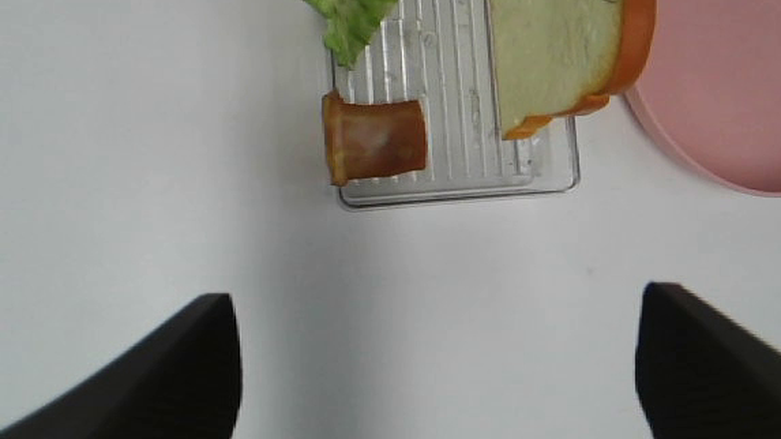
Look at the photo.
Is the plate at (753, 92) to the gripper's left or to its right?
right
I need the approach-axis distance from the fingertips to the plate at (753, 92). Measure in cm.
~33 cm
